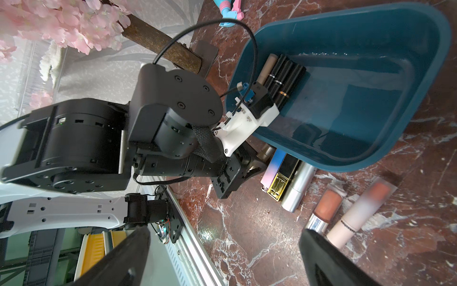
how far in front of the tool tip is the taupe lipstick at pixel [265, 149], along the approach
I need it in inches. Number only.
7.6

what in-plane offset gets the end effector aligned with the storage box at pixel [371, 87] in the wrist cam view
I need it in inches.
7.5 to the right; 2.2 up

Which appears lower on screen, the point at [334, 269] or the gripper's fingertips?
the point at [334, 269]

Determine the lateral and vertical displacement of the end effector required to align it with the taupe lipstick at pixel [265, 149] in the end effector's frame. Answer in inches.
2.9 to the right; 2.0 down

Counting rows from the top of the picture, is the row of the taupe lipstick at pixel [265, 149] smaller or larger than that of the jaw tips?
smaller

